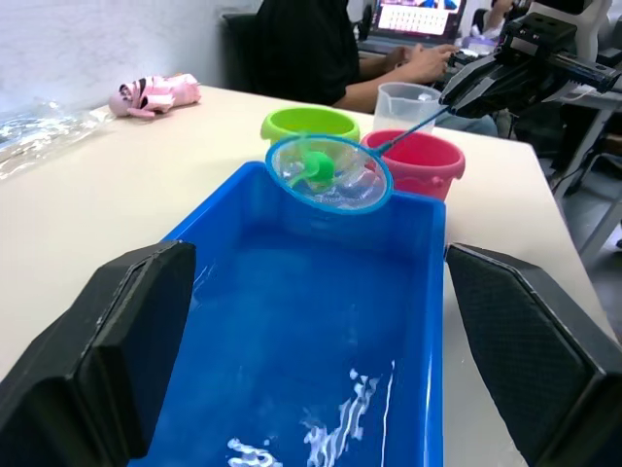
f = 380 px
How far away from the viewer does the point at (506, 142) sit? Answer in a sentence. The distance from the camera to the point at (506, 142) is 72.0cm.
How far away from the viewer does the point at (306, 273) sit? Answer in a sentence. The distance from the camera to the point at (306, 273) is 35.1cm.
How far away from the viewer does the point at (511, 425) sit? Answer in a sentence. The distance from the camera to the point at (511, 425) is 7.3cm.
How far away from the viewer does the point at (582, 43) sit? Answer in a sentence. The distance from the camera to the point at (582, 43) is 27.1cm.
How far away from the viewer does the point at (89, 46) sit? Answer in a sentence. The distance from the camera to the point at (89, 46) is 69.7cm.
